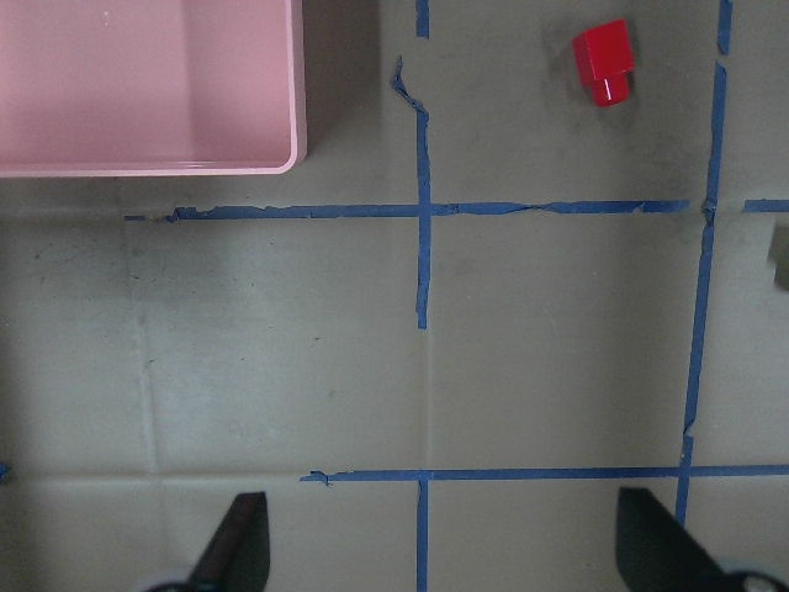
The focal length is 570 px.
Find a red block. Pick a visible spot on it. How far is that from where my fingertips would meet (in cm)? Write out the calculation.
Where the fingertips would meet: at (440, 506), depth ≈ 16.0 cm
Red block: at (604, 54), depth ≈ 42.3 cm
Ahead = object depth − fingertip depth = 42.3 − 16.0 = 26.3 cm
Right of the fingertips ≈ 14.0 cm
Down from the fingertips ≈ -23.6 cm
Straight-line distance = √(ahead² + right² + down²) = √(26.3² + 14.0² + (-23.6)²) = 38.0 cm
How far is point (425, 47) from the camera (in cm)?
45.0
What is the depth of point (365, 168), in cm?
46.8
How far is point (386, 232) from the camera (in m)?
0.48
